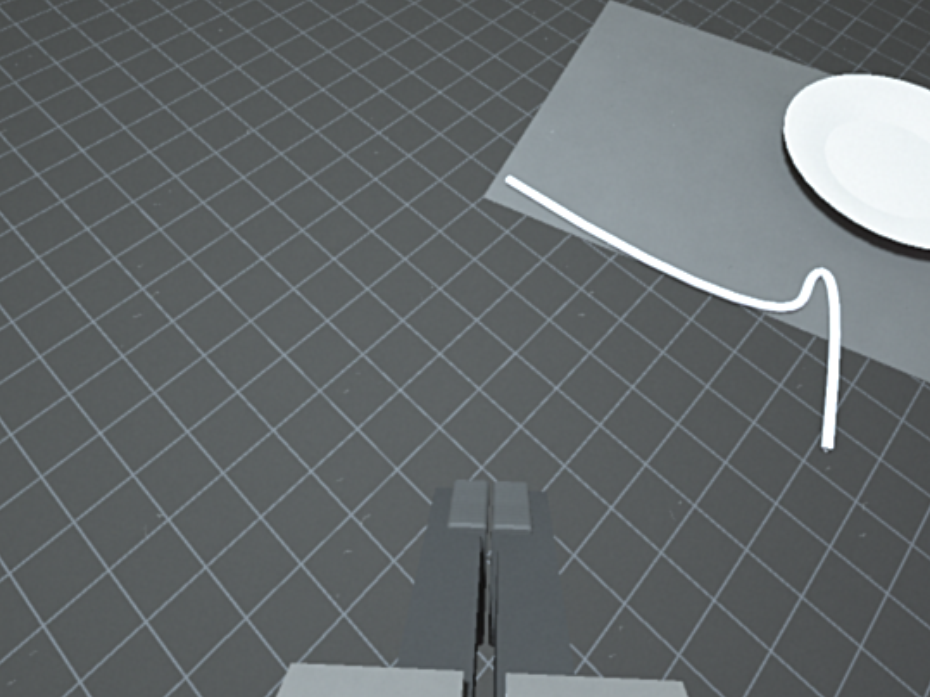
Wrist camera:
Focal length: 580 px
What movement along the gripper's own three axes takes its tips to pixel (340, 95)? [millimeters] 130 left; 144 up; 395 forward
Along the gripper's pointing direction, would pixel (52, 658) lie beyond a 200 mm advance? (yes/no) no
Tell me the end-effector-frame translation to pixel (699, 573). [millimeters] 111 right; 135 down; 176 forward
In the image from the wrist camera, what shift lines the gripper up on pixel (52, 658)? [millimeters] 212 left; 152 down
